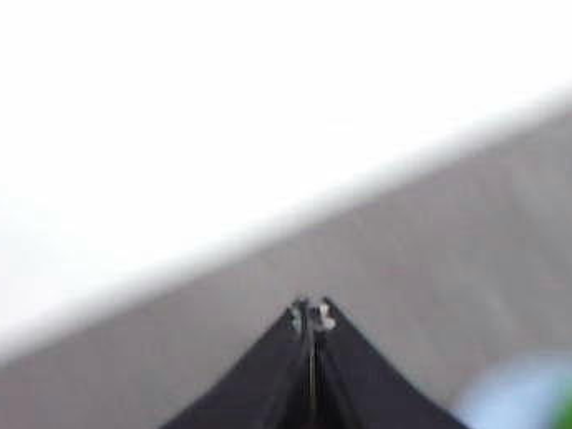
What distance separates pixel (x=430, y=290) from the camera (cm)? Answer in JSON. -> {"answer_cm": 73.3}
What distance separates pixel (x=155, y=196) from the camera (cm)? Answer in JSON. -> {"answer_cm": 80.8}
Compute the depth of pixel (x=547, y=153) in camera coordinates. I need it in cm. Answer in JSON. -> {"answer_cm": 90.3}
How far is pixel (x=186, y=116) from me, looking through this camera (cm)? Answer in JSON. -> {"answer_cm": 78.8}
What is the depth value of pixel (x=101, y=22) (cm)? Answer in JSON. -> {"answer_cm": 69.2}
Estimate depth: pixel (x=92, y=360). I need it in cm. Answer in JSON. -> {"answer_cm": 71.9}
